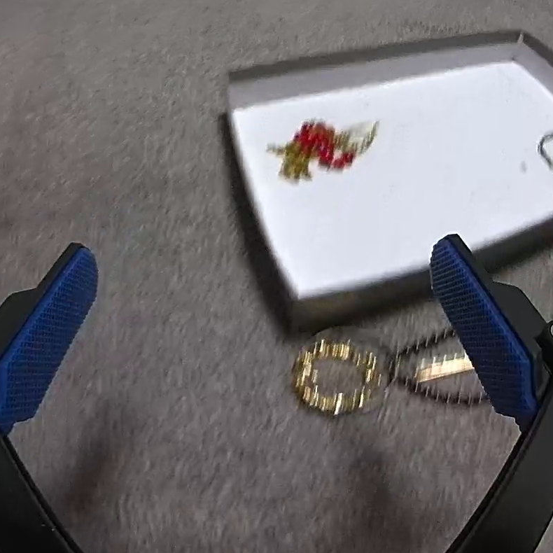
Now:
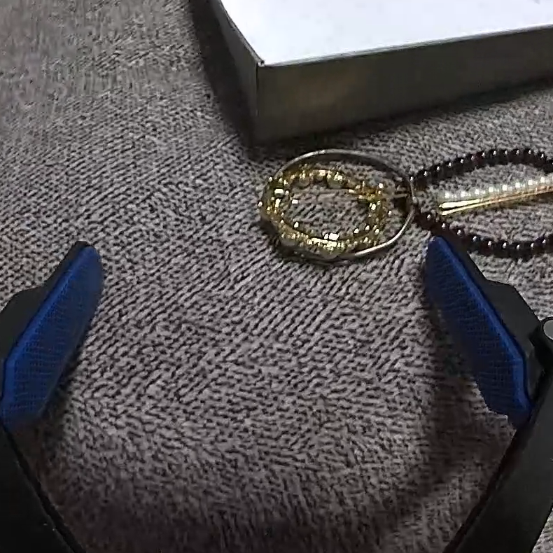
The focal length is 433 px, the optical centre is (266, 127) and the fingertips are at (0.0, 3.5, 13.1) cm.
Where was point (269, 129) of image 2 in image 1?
[300, 320]
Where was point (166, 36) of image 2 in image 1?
[217, 226]
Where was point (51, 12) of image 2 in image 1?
[116, 191]
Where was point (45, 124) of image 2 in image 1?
[131, 306]
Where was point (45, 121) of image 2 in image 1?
[130, 303]
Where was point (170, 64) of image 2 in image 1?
[222, 253]
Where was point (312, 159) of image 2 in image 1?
[328, 337]
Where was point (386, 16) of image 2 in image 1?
[393, 206]
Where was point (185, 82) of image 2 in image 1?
[235, 270]
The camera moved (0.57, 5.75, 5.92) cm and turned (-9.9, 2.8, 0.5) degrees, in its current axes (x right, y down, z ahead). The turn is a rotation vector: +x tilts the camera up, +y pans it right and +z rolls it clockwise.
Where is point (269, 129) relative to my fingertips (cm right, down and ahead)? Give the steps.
Same point in image 1: (300, 320)
Lens distortion: too large to triangulate
Estimated depth ~ 14.3 cm
Right of the camera = (x - centre x) * depth / focal length = (269 - 266) * 14.3 / 433 = 0.1 cm
Down from the camera = (y - centre y) * depth / focal length = (129 - 127) * 14.3 / 433 = 0.1 cm
Offset = (right, down, depth) - fingertips = (0.1, 0.1, 14.3) - (0.0, 3.5, 13.1) = (0.1, -3.4, 1.2) cm
Would the fingertips close on that exact spot? no
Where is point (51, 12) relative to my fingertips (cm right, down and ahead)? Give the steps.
Same point in image 1: (116, 191)
Lens distortion: too large to triangulate
Estimated depth ~ 20.6 cm
Right of the camera ~ -11.5 cm
Down from the camera ~ -6.2 cm
Offset = (right, down, depth) - fingertips = (-11.5, -6.2, 20.6) - (0.0, 3.5, 13.1) = (-11.5, -9.7, 7.5) cm
Would the fingertips close on that exact spot? no
